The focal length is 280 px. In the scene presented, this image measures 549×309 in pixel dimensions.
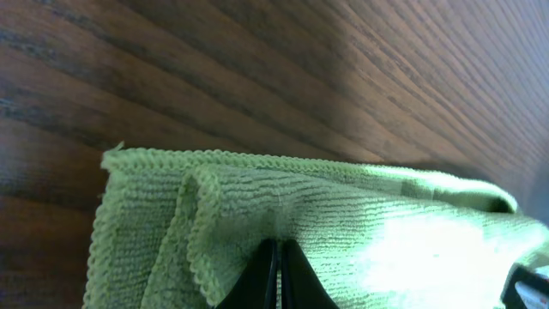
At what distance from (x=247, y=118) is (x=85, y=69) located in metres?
0.042

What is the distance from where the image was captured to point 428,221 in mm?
135

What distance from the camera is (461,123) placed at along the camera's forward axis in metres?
0.164

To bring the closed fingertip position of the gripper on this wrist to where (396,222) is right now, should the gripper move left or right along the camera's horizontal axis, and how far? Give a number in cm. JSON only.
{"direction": "right", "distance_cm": 5.4}

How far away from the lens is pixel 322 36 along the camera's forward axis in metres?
0.096

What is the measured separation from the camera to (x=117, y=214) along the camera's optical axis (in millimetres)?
68

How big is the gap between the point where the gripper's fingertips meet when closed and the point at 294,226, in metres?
0.012

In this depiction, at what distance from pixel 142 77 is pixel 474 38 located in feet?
0.571

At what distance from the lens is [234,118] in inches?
3.31

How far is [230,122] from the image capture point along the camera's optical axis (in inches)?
3.28

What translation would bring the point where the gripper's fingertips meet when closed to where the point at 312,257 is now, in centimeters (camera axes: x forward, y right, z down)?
(0.8, 1.4, 0.4)

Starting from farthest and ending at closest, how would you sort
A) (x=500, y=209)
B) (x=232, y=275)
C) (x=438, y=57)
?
(x=500, y=209) → (x=438, y=57) → (x=232, y=275)

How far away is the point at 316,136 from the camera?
103 millimetres

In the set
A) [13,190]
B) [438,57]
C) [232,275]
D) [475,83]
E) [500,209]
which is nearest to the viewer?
[13,190]

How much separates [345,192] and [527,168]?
248mm

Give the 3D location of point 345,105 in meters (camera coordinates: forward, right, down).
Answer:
(0.108, 0.027, -0.019)

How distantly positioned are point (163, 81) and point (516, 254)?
10.03 inches

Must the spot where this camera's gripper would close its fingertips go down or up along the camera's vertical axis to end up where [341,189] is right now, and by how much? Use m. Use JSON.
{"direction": "up", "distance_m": 0.021}

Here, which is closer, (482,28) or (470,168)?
(482,28)

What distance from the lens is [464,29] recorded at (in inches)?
5.78

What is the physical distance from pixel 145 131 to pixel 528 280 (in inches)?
10.23

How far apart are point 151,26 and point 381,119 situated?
95 mm

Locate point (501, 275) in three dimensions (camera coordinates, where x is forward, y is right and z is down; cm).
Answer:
(19.7, 16.1, 8.7)

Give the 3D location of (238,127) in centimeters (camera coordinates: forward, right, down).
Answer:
(8.5, -1.2, -0.8)

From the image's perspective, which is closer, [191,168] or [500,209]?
[191,168]

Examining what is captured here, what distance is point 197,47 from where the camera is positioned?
74 mm

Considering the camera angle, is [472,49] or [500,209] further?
[500,209]
